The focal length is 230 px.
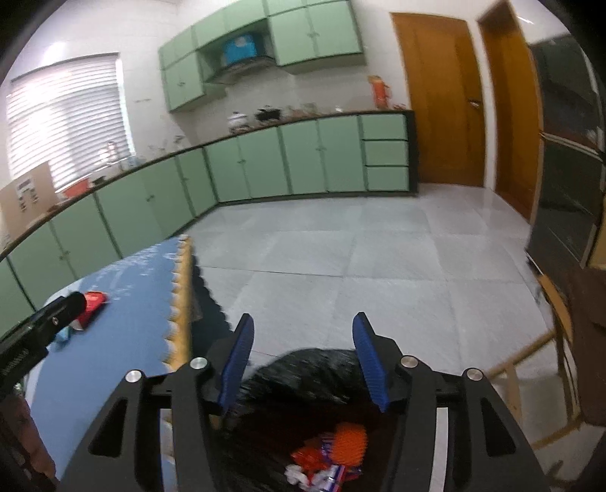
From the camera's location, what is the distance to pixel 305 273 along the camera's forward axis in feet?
3.967

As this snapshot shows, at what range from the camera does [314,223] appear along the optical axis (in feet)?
5.642

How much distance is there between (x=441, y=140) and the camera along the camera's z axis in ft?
6.419

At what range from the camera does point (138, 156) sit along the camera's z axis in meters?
1.930

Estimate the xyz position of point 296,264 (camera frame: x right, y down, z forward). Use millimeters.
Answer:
(-41, 38, 1287)

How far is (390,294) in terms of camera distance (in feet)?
3.175

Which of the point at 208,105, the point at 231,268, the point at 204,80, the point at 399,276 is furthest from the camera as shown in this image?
the point at 208,105

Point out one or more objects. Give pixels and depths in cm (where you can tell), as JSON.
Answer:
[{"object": "wooden chair", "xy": [559, 311]}, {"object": "black trash bag", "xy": [303, 409], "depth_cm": 40.3}, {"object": "cup", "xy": [93, 303]}]

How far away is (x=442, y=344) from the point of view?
27.06 inches

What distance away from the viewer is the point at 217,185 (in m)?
2.496

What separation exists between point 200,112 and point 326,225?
2554 mm

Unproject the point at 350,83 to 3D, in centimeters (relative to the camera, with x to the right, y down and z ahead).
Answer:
(49.5, -184.5, 192.6)

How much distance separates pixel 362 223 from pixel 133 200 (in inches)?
73.41

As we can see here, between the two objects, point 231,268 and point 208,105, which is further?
point 208,105

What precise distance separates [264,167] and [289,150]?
1.104 feet

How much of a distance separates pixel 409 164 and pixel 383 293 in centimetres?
137.1

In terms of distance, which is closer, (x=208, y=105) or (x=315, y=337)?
(x=315, y=337)

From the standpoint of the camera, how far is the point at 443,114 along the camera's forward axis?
1784 mm
